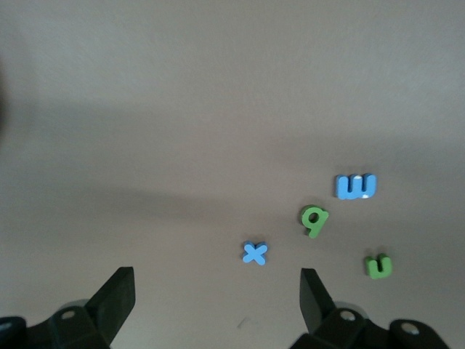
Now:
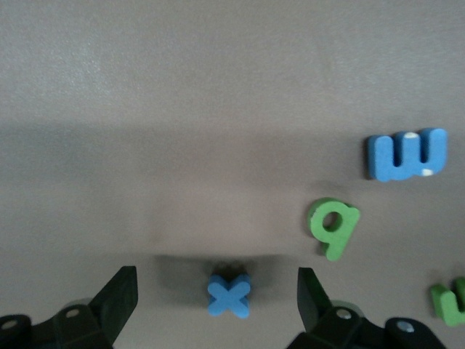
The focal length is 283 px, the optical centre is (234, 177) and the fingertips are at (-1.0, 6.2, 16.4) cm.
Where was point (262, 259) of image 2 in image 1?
[274, 235]
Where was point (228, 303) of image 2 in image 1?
[254, 256]
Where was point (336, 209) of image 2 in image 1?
[316, 211]
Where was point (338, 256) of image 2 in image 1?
[315, 236]
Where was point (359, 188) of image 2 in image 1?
[329, 201]
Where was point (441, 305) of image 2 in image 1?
[369, 267]
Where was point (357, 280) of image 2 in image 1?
[325, 250]
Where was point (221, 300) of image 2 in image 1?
[251, 254]
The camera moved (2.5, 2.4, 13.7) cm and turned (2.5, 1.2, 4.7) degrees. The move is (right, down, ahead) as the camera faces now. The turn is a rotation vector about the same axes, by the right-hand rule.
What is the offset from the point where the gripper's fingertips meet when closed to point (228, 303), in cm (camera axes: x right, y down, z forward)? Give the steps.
Match in image 1: (254, 256)
Lens distortion: small
Corrected for the turn = (254, 256) rotated by (-2.5, -1.2, -4.7) degrees = (255, 268)
Disparity in y = 268 - 303 = -35 px
Pixels from centre = 268 - 177 = 91 px
Depth = (focal length · move down - pixels from centre · move ahead) / disparity = (283 · 2.4 - 91 · 13.7) / (-35) = (679.2 - 1246.7) / (-35) = -567.5 / (-35) = 16.2 cm
Right of the camera = (x - centre x) · depth / focal length = (228 - 234) · 16.2 / 283 = -0.3 cm
Down from the camera = (y - centre y) · depth / focal length = (303 - 177) · 16.2 / 283 = 7.2 cm
From the fingertips = (right, down, depth) - fingertips = (-0.3, 7.2, 16.2) - (-1.0, 6.2, 16.4) = (0.7, 1.0, -0.2) cm
Between the fingers? maybe
